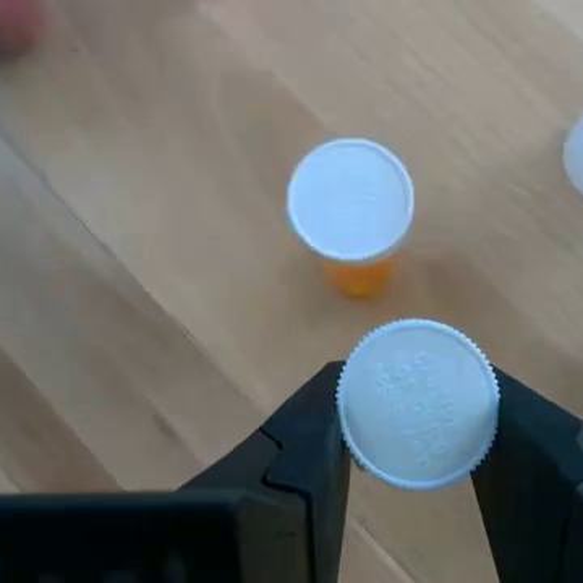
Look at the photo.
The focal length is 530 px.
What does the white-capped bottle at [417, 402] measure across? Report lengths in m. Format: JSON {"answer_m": 0.026}
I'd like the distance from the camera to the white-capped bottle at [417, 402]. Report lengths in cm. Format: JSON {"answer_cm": 8.2}
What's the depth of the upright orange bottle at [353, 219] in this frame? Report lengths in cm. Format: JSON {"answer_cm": 10.7}
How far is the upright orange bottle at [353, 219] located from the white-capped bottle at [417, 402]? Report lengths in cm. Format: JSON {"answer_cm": 4.2}
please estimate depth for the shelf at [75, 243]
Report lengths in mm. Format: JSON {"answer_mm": 322}
